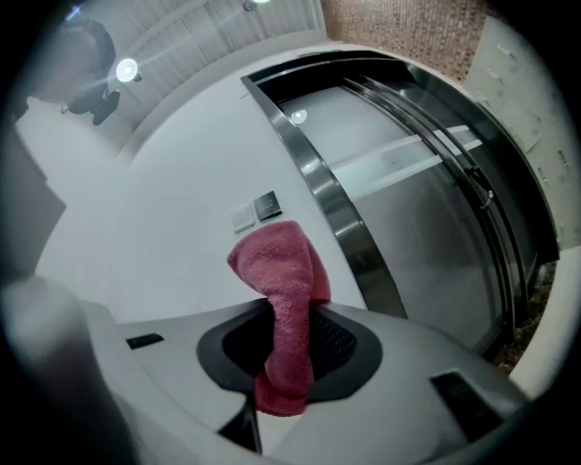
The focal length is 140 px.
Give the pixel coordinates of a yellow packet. I can't spot any yellow packet.
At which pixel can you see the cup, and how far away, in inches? I don't see the cup anywhere in the frame.
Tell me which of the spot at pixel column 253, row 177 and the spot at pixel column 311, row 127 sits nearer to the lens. The spot at pixel column 253, row 177
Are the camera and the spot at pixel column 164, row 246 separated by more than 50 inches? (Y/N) N
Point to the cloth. column 286, row 300
